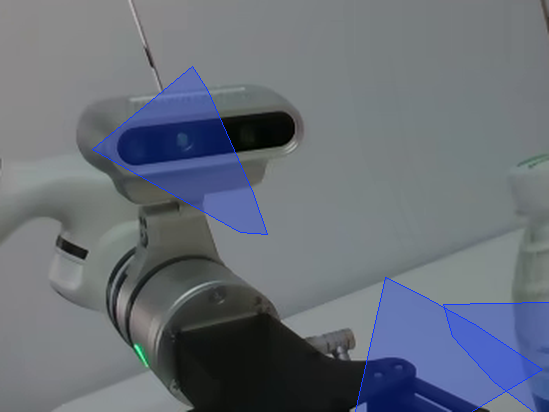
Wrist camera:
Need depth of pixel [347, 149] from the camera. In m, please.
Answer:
0.933
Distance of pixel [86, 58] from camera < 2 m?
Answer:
Yes
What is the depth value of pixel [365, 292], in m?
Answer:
0.922
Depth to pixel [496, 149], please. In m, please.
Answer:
0.974
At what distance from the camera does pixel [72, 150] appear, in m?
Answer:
0.865
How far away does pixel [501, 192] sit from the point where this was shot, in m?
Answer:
0.981
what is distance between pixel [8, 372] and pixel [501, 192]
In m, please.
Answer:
0.516
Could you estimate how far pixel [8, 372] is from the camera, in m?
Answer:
0.872
